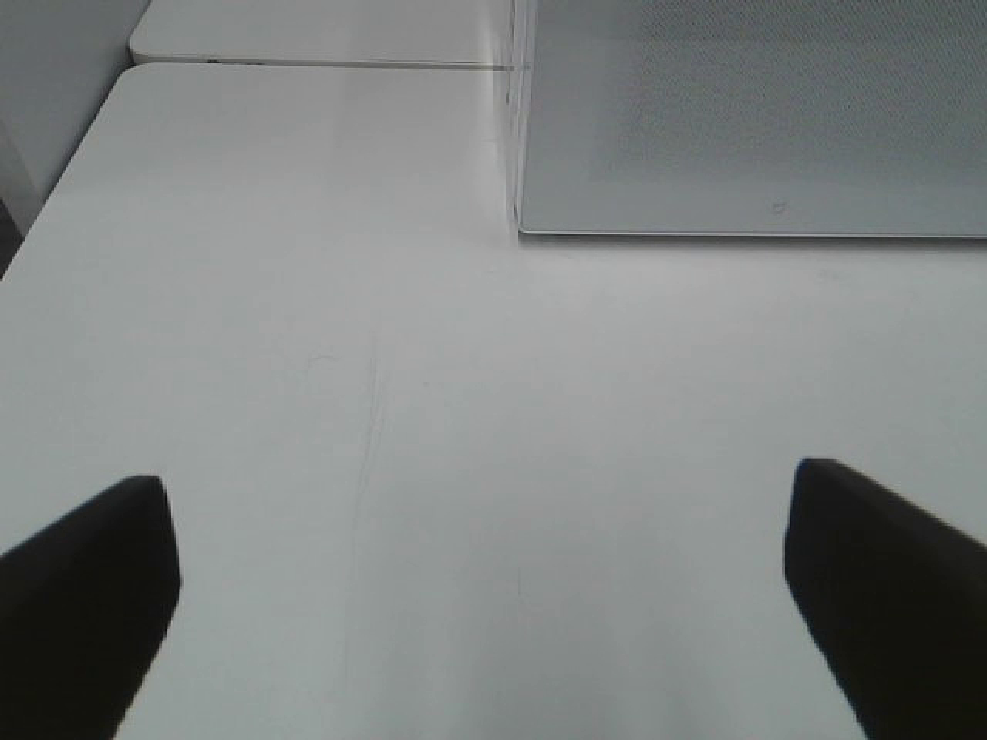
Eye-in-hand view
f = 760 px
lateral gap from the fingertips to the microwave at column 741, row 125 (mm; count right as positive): 156
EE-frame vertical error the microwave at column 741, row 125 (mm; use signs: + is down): -28
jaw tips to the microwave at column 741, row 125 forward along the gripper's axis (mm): 372
